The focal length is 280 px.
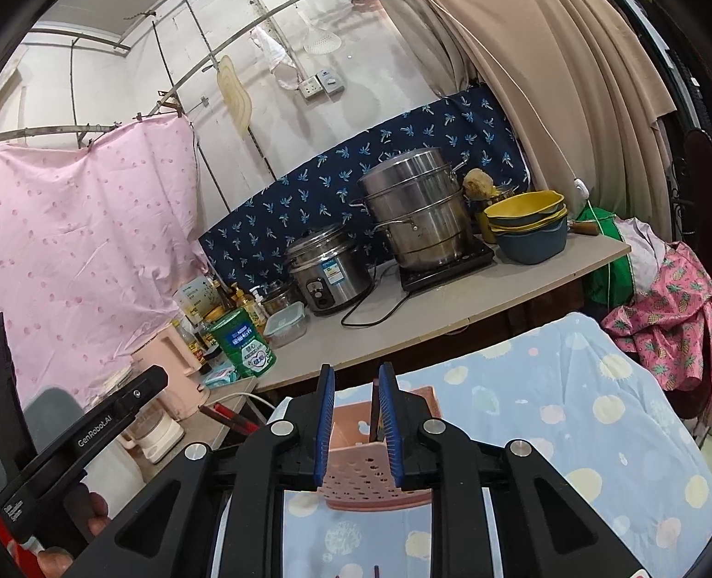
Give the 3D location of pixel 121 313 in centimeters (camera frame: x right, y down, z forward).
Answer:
(-77.6, 6.8, 70.4)

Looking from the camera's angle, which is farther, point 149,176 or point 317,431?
point 149,176

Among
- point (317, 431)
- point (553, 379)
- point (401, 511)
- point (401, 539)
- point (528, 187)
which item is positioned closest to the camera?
point (317, 431)

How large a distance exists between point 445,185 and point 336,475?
2.297 feet

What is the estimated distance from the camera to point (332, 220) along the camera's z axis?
112.4 cm

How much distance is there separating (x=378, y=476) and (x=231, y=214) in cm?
119.4

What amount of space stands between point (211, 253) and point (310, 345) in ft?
2.58

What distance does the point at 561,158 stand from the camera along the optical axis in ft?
2.49

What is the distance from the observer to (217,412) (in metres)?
0.24

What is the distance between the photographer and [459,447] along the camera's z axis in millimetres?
65

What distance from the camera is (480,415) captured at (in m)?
0.36

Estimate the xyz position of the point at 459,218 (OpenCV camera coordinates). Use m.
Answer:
(0.287, -0.199, 0.744)

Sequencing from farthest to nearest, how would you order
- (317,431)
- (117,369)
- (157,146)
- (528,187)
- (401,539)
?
(157,146) → (528,187) → (117,369) → (401,539) → (317,431)

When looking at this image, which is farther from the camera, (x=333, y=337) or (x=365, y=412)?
(x=333, y=337)

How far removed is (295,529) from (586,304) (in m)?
0.90

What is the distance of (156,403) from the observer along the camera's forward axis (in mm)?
608

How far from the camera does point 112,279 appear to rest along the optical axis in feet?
2.32

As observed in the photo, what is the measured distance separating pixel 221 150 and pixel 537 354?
4.735ft

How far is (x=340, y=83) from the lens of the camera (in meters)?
0.99

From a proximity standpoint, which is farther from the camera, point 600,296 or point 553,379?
point 600,296

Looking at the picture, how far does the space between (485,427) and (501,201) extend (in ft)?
2.17

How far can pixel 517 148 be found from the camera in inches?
32.68

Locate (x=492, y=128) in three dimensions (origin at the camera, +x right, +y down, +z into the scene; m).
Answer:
(0.499, -0.598, 0.842)
